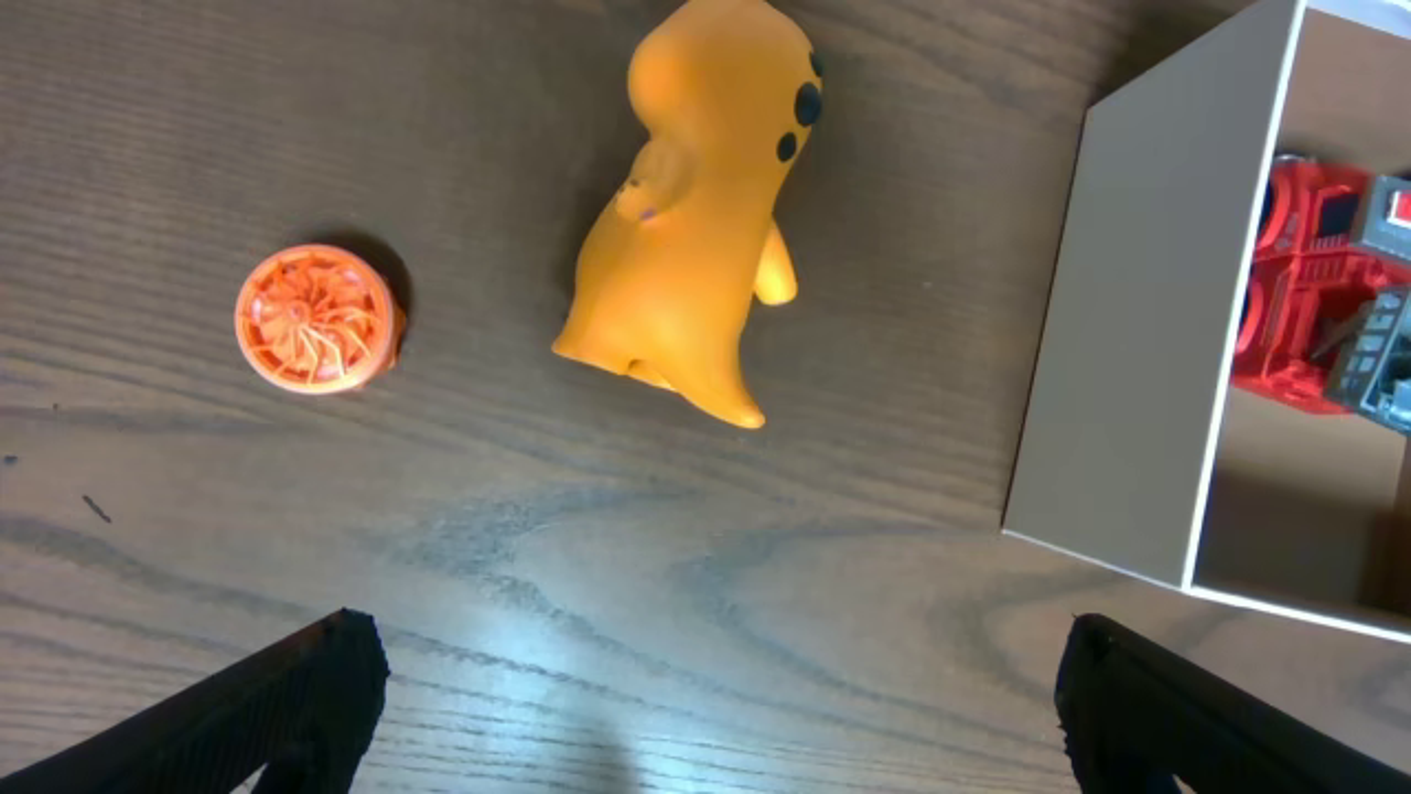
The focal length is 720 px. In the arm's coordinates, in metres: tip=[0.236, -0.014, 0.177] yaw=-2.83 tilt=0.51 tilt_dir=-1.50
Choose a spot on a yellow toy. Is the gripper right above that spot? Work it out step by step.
Yellow toy: at (684, 254)
Spot straight below the gripper: (645, 500)
Error right in the picture ~ 0.007 m
Error up in the picture ~ 0.082 m
Picture right, in the arm's axes = (cos(yaw), sin(yaw)) = (cos(-2.83), sin(-2.83)) = (-0.952, -0.307)
Picture up, in the arm's axes = (-sin(yaw), cos(yaw)) = (0.307, -0.952)
Move = error right * picture right + error up * picture up = 0.007 * (-0.952, -0.307) + 0.082 * (0.307, -0.952) = (0.019, -0.080) m
New position = tip + move = (0.236, -0.014) + (0.019, -0.080) = (0.255, -0.094) m
Length of the move = sqrt(0.019**2 + (-0.080)**2) = 0.082 m
Lined up (within 0.02 m)? 0.082 >= 0.02, so no
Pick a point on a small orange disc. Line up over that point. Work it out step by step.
Small orange disc: at (316, 307)
Spot straight below the gripper: (645, 500)
Error right in the picture ~ -0.115 m
Error up in the picture ~ 0.069 m
Picture right, in the arm's axes = (cos(yaw), sin(yaw)) = (cos(-2.83), sin(-2.83)) = (-0.952, -0.307)
Picture up, in the arm's axes = (-sin(yaw), cos(yaw)) = (0.307, -0.952)
Move = error right * picture right + error up * picture up = -0.115 * (-0.952, -0.307) + 0.069 * (0.307, -0.952) = (0.131, -0.030) m
New position = tip + move = (0.236, -0.014) + (0.131, -0.030) = (0.367, -0.044) m
Length of the move = sqrt(0.131**2 + (-0.030)**2) = 0.134 m
Lined up to begin with (within 0.02 m)? 0.134 >= 0.02, so no
